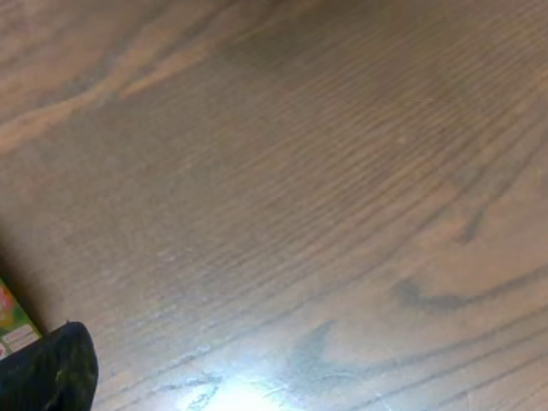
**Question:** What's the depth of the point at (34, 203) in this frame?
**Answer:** Estimated at 31.5cm.

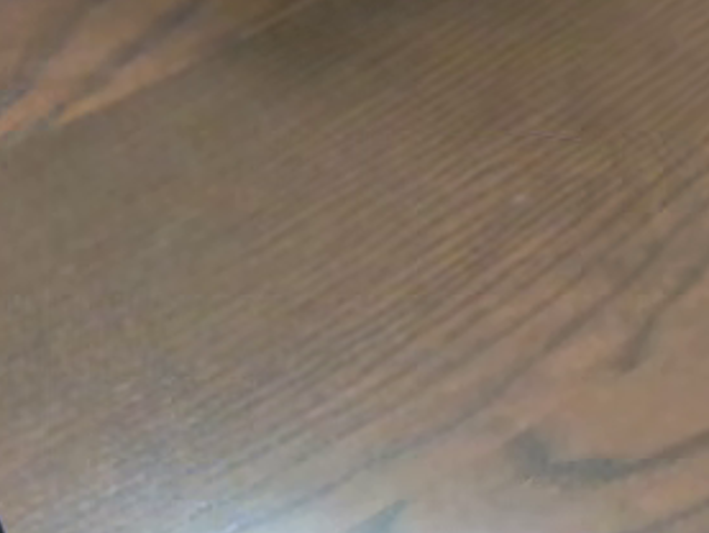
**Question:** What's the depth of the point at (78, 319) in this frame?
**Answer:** Estimated at 30.8cm.

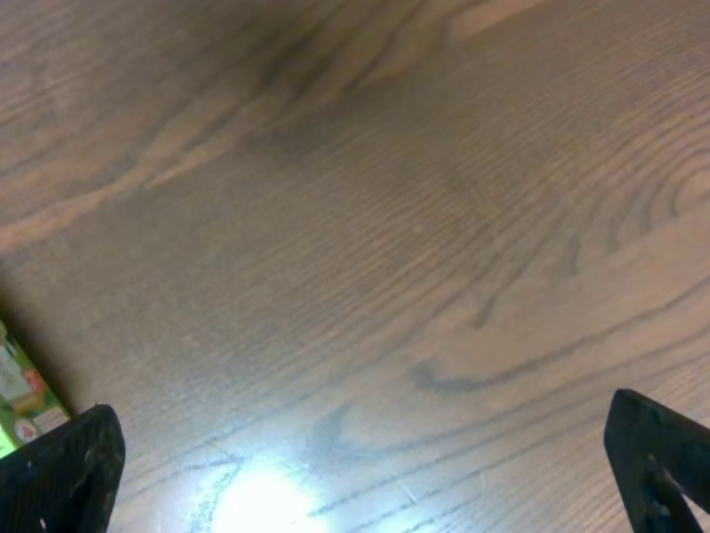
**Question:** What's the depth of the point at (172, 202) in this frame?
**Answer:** Estimated at 30.3cm.

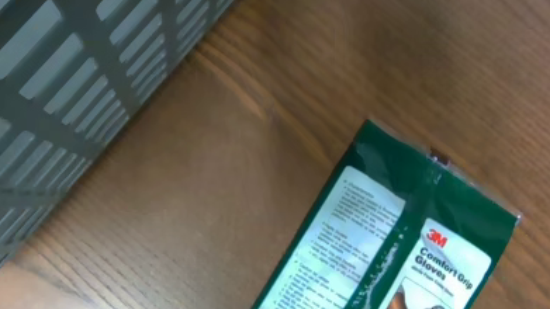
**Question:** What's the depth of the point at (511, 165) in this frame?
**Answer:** Estimated at 36.4cm.

